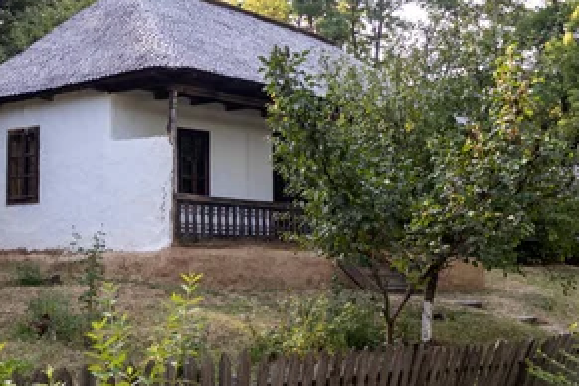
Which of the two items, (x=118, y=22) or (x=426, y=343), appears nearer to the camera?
(x=426, y=343)

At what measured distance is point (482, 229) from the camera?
7.73 m

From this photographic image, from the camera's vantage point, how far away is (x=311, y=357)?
20.2ft

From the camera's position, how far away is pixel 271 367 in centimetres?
584

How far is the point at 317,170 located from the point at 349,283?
8.83m

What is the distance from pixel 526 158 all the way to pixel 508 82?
0.99 metres

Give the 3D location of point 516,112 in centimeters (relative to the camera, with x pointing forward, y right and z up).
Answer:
(854, 206, 73)

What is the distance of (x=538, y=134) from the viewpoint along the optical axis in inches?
327

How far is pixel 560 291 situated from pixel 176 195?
29.7 feet

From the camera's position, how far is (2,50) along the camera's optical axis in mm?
25059

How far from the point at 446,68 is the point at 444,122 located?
133cm

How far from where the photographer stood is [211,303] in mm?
13316

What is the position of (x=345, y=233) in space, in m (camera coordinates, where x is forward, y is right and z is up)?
(8.19, 0.49, -0.37)

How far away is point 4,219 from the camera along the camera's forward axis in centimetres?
1827

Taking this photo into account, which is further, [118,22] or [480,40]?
[118,22]

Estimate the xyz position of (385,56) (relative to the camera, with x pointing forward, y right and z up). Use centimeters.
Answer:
(1220, 124, 179)

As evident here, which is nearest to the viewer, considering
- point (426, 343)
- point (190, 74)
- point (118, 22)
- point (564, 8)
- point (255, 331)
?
point (426, 343)

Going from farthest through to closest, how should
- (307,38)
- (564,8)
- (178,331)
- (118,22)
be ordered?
(564,8), (307,38), (118,22), (178,331)

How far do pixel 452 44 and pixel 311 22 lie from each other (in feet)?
100

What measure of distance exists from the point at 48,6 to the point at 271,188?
36.0 feet

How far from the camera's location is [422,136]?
32.1ft

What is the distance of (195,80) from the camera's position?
635 inches

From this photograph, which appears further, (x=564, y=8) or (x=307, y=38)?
(x=564, y=8)
